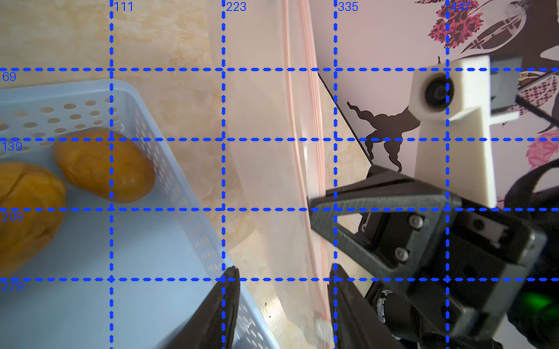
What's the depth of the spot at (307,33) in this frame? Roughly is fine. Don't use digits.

eight centimetres

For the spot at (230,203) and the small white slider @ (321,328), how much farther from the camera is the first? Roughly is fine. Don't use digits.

seventeen centimetres

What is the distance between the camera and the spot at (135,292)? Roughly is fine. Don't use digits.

twenty-one centimetres

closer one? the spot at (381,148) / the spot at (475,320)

the spot at (475,320)

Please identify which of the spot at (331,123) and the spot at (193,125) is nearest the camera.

the spot at (193,125)

